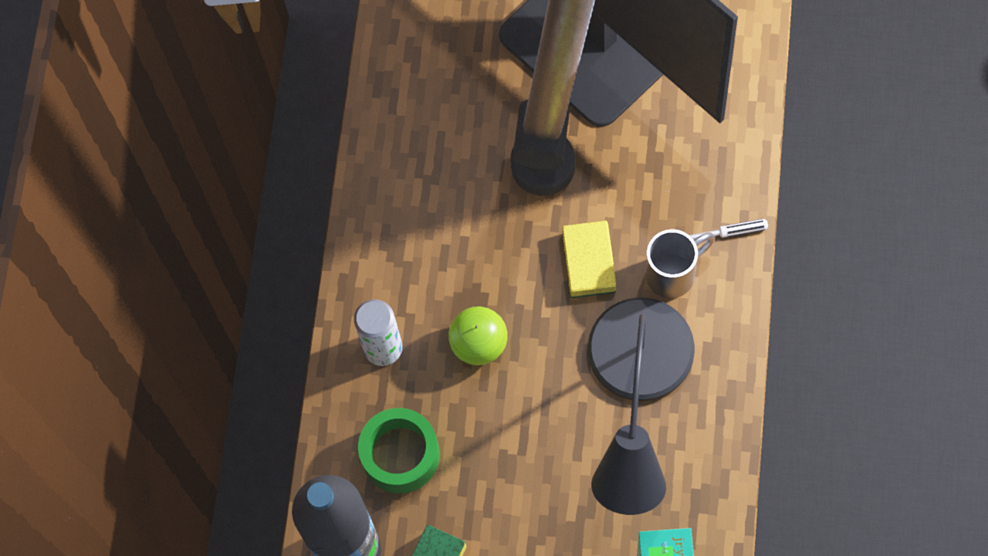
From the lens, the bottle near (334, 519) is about 2.61 m away.
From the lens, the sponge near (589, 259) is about 2.96 m away.
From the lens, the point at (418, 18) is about 3.12 m away.
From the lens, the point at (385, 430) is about 2.91 m away.
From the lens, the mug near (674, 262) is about 2.98 m away.
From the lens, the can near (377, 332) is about 2.83 m away.
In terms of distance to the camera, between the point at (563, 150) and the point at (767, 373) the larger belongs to the point at (767, 373).
